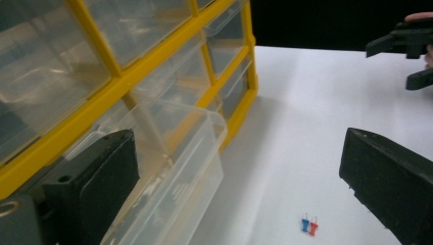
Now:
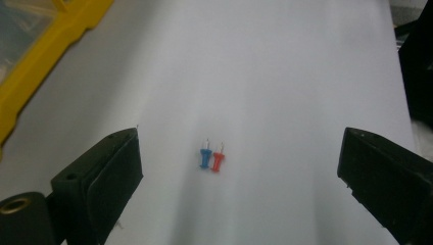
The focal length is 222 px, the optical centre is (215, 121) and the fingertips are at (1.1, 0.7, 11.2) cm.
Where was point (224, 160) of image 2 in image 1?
[318, 228]
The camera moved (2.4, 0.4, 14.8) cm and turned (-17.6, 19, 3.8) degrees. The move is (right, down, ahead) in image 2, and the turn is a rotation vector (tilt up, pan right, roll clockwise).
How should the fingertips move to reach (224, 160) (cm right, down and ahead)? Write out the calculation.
In image 1: (318, 228)
Lens distortion: small, but the parallax is too slight for a reliable depth
Depth ~ 16.7 cm
Right of the camera = (x - centre x) * depth / focal length = (224 - 215) * 16.7 / 222 = 0.7 cm
Down from the camera = (y - centre y) * depth / focal length = (160 - 121) * 16.7 / 222 = 2.9 cm
From the fingertips = (right, down, depth) - fingertips = (0.7, 2.9, 16.7) - (1.1, 0.7, 11.2) = (-0.4, 2.2, 5.5) cm
Between the fingers? no
